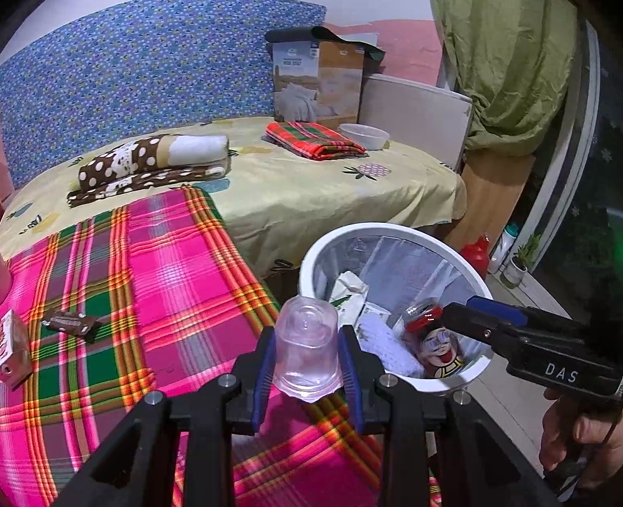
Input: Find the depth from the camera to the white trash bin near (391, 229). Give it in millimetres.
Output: approximately 344 millimetres
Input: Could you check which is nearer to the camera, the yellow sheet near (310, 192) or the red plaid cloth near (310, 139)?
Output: the yellow sheet
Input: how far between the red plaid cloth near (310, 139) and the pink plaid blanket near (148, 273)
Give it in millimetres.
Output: approximately 737 millimetres
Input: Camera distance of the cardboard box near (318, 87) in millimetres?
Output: approximately 941 millimetres
